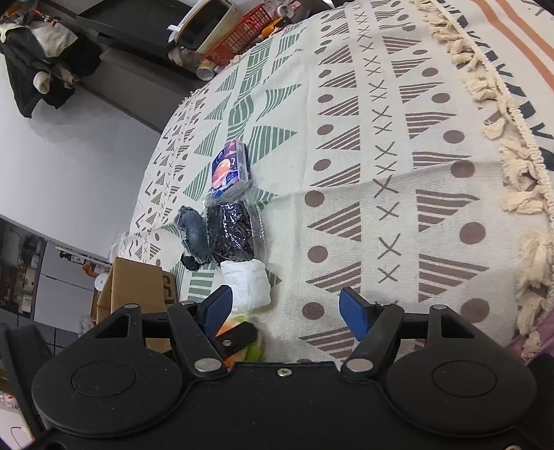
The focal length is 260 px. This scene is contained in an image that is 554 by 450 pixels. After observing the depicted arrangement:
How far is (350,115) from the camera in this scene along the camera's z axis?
236mm

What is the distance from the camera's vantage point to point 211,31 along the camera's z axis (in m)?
0.451

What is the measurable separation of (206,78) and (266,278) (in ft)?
2.512

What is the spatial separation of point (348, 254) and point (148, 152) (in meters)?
1.684

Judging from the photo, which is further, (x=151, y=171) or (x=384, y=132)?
(x=151, y=171)

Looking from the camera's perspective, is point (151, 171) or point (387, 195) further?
point (151, 171)

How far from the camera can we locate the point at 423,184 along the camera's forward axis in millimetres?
162

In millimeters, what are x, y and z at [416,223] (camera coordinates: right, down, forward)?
(89, -4, 160)

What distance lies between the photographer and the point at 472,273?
0.121m

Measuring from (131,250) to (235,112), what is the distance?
15.17 inches

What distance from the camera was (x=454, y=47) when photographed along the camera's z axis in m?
0.173

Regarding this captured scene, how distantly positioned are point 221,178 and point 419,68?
0.817 feet

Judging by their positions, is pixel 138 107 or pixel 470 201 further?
pixel 138 107

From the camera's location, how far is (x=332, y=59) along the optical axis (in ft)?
0.901

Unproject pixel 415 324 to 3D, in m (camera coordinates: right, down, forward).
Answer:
(0.047, 0.035, 0.081)

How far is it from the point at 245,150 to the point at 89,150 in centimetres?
144.6

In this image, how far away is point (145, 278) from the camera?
1.017ft

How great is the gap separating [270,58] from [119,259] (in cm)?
41.4

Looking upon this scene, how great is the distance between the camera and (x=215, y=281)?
0.278 m

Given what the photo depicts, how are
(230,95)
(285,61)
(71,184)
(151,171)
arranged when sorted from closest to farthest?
1. (285,61)
2. (230,95)
3. (151,171)
4. (71,184)

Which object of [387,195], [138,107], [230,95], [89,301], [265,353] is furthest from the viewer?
[89,301]

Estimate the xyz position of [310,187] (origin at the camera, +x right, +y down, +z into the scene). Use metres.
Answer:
(0.023, -0.037, 0.229)

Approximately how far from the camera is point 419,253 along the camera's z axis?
15.2 centimetres
